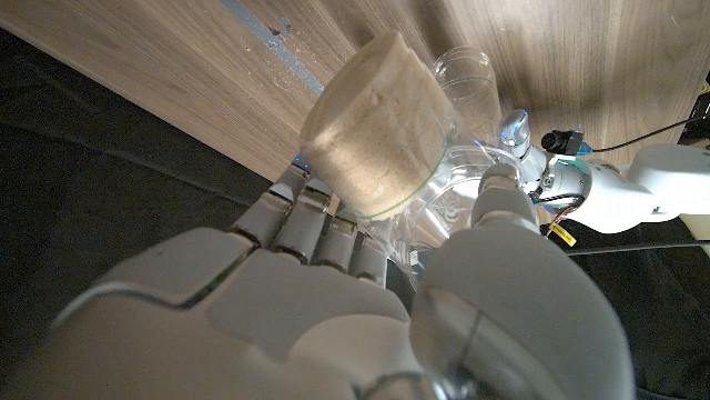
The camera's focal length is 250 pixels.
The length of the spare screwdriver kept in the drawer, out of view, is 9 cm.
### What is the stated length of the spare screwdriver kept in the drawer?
The spare screwdriver is stated to be 9 cm long.

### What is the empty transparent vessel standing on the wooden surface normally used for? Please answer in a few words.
Holding drinks or other contents

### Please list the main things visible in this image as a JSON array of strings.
["robotic hand in the foreground", "clear container with light brown contents", "empty clear container", "second robotic hand", "wooden surface", "black cloth", "black cable"]

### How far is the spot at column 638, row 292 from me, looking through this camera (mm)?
1281

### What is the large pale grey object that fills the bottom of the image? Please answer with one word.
Hand

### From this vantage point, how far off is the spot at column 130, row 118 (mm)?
416

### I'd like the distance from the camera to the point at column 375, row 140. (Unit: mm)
101

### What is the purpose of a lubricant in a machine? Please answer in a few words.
Reducing friction and wear

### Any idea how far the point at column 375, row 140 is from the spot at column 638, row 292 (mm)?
1913

